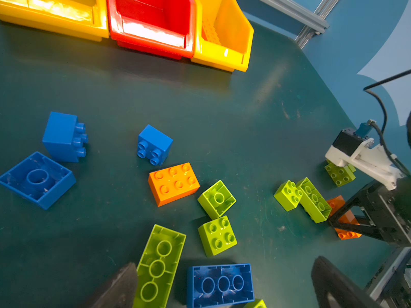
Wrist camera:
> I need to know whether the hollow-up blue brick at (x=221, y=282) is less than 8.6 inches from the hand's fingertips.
Yes
